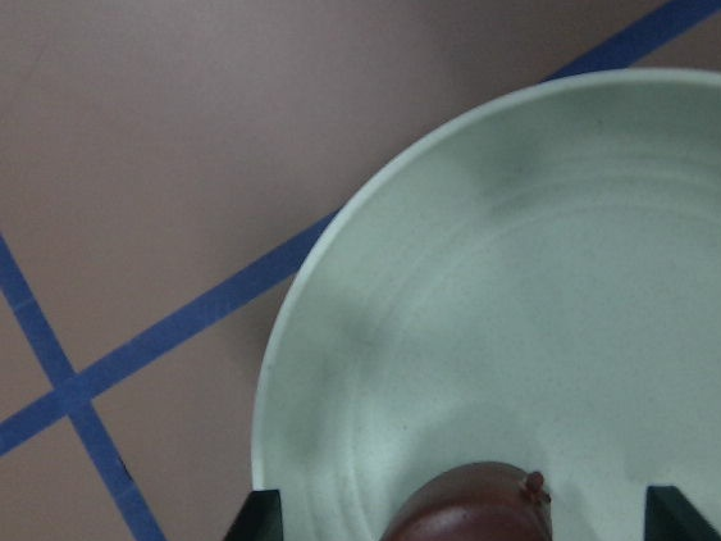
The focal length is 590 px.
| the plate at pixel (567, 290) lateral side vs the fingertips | right |
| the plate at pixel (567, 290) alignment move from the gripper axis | right 3.2 cm, up 5.6 cm |
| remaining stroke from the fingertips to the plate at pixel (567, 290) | 1.6 cm |
